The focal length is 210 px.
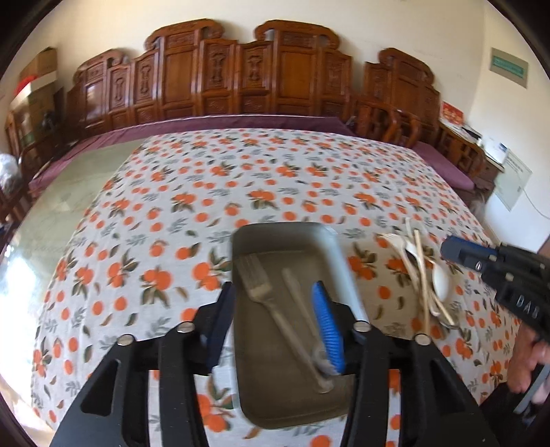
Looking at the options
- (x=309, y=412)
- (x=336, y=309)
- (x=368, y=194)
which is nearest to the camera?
(x=336, y=309)

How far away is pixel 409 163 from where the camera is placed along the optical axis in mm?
570

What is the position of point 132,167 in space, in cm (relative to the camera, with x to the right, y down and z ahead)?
(-36.2, -16.9, 42.9)

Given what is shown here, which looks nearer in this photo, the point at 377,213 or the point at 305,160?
the point at 377,213

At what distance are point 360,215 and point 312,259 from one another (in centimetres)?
14.4

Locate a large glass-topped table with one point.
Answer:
[69,192]

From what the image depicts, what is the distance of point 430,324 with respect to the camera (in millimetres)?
216

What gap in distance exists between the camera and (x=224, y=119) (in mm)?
1003

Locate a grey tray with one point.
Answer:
[285,227]

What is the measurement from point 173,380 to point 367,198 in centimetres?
42.5

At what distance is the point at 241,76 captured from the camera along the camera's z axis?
0.977 m

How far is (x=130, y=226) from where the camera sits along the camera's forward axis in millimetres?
298

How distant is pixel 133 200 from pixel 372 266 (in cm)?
43.6

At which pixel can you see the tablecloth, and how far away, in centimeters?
(240, 179), 40.2 centimeters

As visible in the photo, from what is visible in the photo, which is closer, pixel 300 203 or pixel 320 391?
pixel 320 391

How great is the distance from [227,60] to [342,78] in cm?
71.2

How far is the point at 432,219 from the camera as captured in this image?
1.225 feet

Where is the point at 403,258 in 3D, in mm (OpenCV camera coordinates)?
(196, 38, 278)

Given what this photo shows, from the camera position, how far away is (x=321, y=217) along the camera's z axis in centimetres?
34.4

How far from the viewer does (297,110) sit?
112.0 centimetres

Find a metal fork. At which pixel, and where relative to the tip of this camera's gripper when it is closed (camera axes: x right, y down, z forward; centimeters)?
[254, 281], offset (-2.3, 2.1, 11.3)
